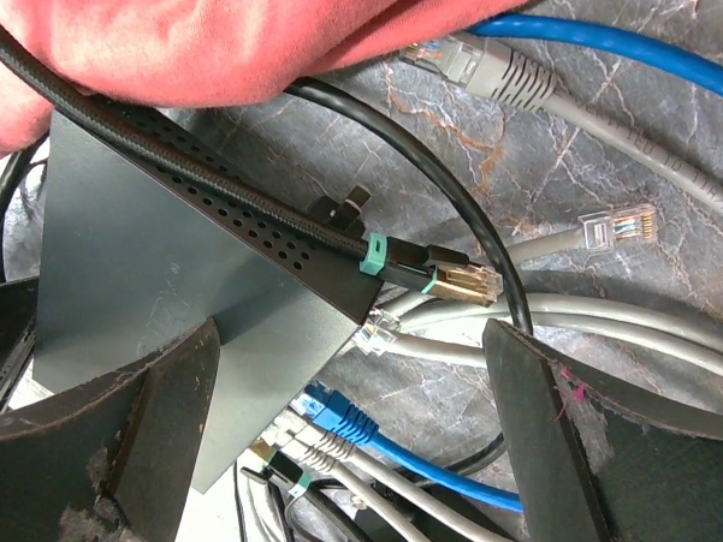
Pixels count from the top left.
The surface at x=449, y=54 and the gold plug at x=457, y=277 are 0.065 m apart.
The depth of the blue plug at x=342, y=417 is 0.178 m.
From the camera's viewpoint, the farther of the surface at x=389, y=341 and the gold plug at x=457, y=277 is the surface at x=389, y=341.
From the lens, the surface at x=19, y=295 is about 0.199 m away.
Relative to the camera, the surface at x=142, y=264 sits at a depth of 0.149 m.
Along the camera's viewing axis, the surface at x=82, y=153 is 0.130 m out.
